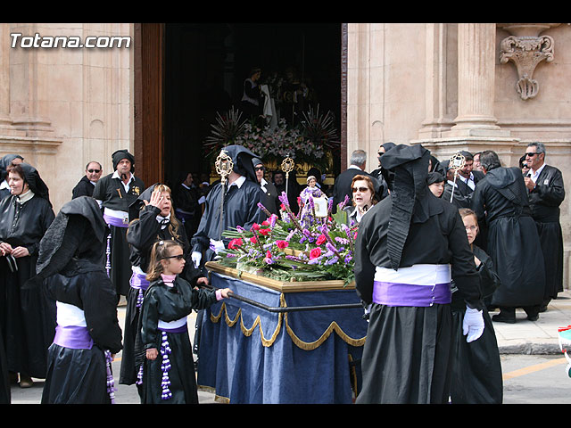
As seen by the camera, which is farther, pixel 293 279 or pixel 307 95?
pixel 307 95

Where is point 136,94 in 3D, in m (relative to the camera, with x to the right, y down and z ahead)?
(-2.33, -1.87, 12.70)

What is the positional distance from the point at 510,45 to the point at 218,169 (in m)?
6.57

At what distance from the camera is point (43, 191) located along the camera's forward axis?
7.55 m

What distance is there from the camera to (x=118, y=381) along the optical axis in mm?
7469

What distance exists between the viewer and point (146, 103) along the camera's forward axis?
13.0m

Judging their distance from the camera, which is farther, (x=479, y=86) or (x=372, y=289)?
(x=479, y=86)

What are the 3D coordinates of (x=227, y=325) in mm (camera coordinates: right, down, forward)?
(-473, 899, 6602)

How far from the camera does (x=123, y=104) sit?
41.3 ft

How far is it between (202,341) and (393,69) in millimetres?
6887

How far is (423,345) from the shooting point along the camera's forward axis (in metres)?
4.97

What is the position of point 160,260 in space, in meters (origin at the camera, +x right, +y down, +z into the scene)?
(-0.90, 0.34, 5.83)

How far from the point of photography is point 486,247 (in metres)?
10.1

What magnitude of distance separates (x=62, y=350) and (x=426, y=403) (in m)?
2.31

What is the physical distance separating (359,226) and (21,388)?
12.7 feet

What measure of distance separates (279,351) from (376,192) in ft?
10.2

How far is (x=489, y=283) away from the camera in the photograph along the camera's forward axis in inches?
230

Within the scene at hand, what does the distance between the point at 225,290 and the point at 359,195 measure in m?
1.60

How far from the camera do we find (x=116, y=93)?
12.5m

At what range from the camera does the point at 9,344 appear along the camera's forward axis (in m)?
7.42

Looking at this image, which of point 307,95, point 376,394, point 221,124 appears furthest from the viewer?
point 307,95

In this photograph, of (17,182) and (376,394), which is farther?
(17,182)

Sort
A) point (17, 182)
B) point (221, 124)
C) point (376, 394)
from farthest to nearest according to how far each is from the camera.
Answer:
point (221, 124)
point (17, 182)
point (376, 394)
